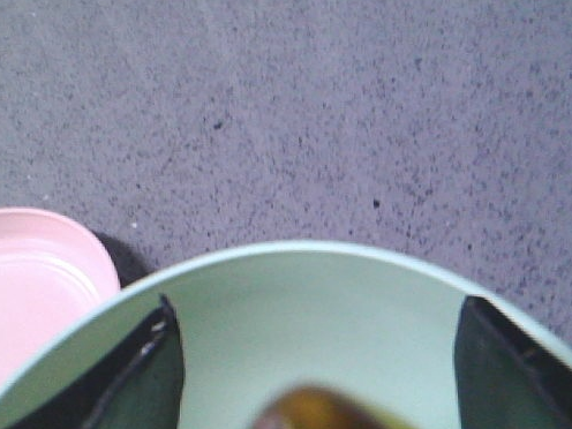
- Ranking the spot at column 211, row 58 and the spot at column 263, row 344 by distance from the camera, which comes out farther? Use a full sentence.
- Of the spot at column 211, row 58 and the spot at column 263, row 344, the one sitting further away is the spot at column 211, row 58.
- Ranking the spot at column 14, row 256 and the spot at column 213, row 401 by distance from the camera, which comes out farther? Use a full sentence.
- Of the spot at column 14, row 256 and the spot at column 213, row 401, the one sitting further away is the spot at column 14, row 256.
- Ranking the spot at column 378, row 348 and the spot at column 160, row 205 by distance from the camera, which comes out farther? Use a full sentence.
- Of the spot at column 378, row 348 and the spot at column 160, row 205, the one sitting further away is the spot at column 160, row 205.
- What's the depth to the spot at column 127, row 32? Use a full sentence.
- The estimated depth of the spot at column 127, row 32 from the camera is 19 in.
